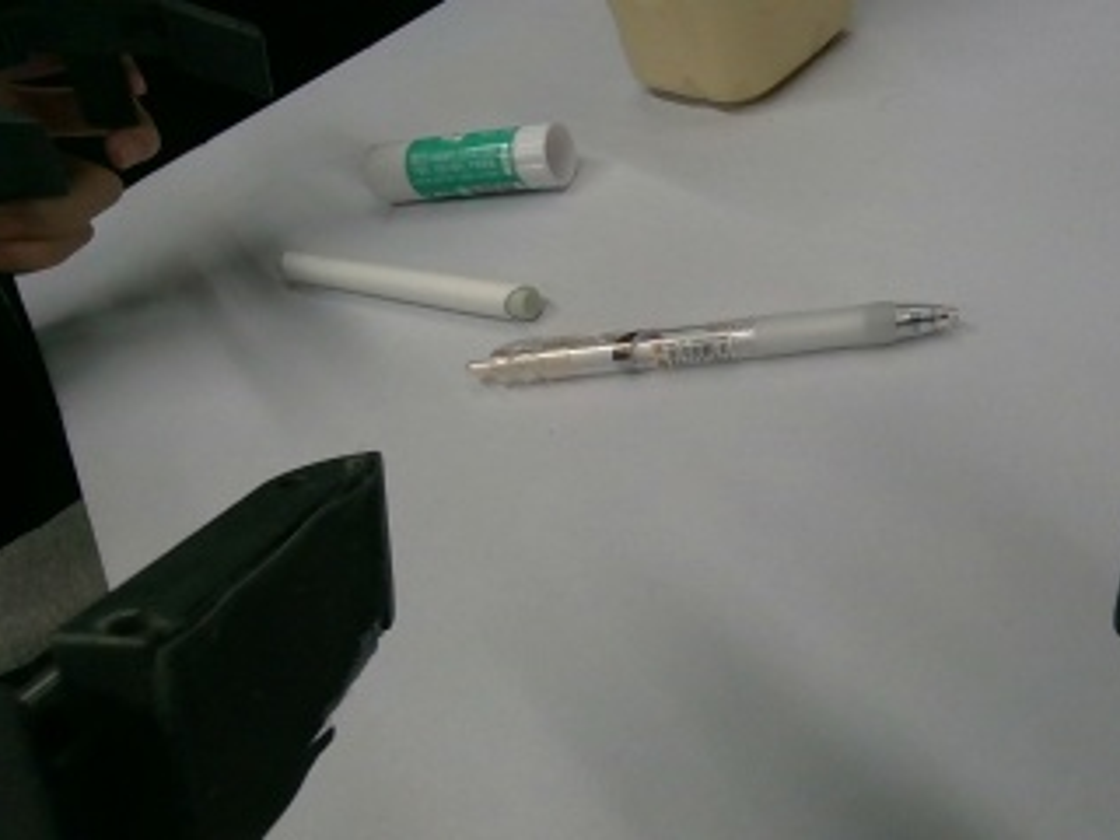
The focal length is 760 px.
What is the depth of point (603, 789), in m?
0.154
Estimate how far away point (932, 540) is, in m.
0.166
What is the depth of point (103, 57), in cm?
28.4
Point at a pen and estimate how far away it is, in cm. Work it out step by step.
Pixel: (537, 358)
Opposite edges: (470, 368), (957, 316)
Apparent size = √((957 - 470)² + (368 - 316)²) = 490 px
Actual size ≈ 14.7 cm
Depth = focal length × actual size / apparent size = 760 × 14.7 / 490 = 22.8 cm
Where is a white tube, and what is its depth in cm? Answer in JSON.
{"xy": [491, 299], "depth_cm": 26.1}
